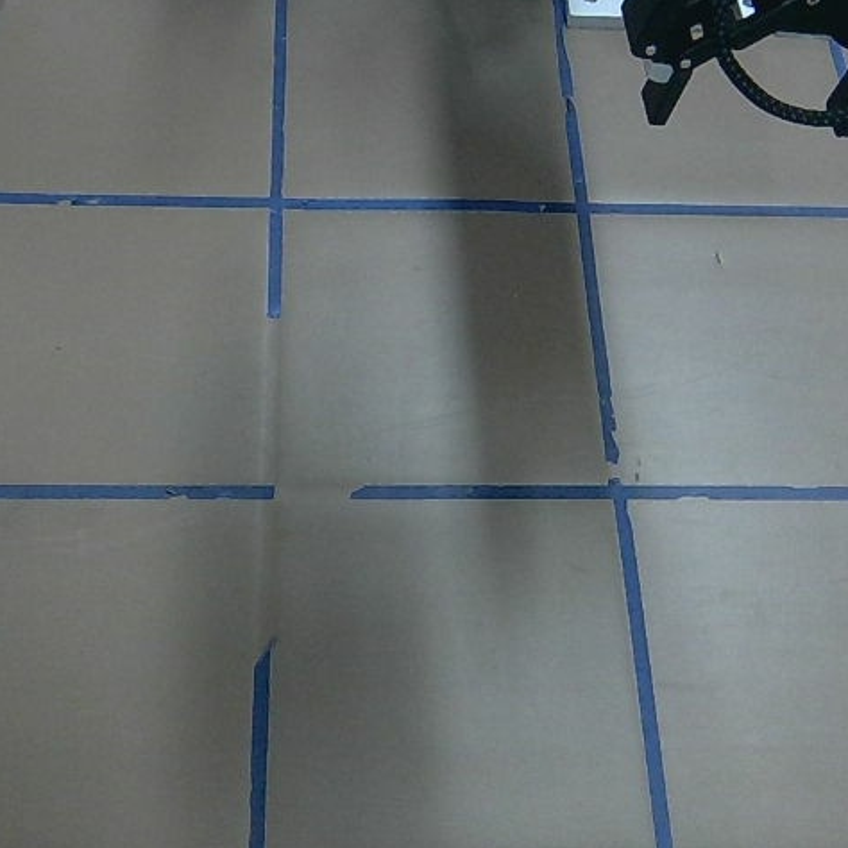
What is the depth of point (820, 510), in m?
0.86
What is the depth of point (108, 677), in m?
0.79
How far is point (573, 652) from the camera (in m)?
0.81
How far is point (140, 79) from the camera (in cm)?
102.8
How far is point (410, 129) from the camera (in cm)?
100.8
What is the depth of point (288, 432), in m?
0.87
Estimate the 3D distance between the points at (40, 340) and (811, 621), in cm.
56.8
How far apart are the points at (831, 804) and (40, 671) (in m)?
0.50
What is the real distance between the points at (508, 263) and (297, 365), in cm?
18.2
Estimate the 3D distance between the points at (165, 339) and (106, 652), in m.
0.23
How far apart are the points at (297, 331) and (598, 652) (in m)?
0.31
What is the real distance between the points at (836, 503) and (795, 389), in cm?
8.8
